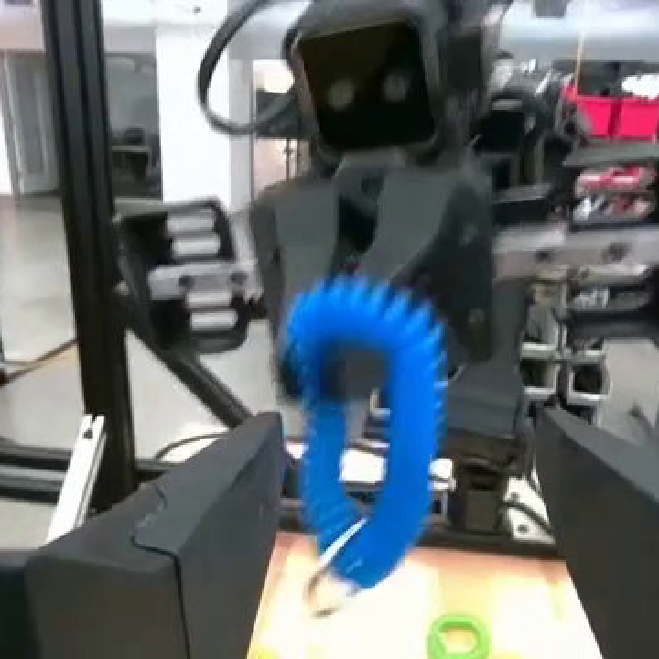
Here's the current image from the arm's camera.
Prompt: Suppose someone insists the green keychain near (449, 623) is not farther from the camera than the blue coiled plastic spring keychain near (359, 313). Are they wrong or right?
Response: wrong

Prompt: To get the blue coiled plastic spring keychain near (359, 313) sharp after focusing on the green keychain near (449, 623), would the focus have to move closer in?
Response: yes

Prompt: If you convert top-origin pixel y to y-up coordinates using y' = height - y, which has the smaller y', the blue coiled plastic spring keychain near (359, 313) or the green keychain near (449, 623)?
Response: the green keychain

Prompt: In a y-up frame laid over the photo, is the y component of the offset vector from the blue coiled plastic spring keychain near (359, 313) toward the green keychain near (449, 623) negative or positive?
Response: negative

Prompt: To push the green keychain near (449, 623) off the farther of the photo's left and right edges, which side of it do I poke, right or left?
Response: right

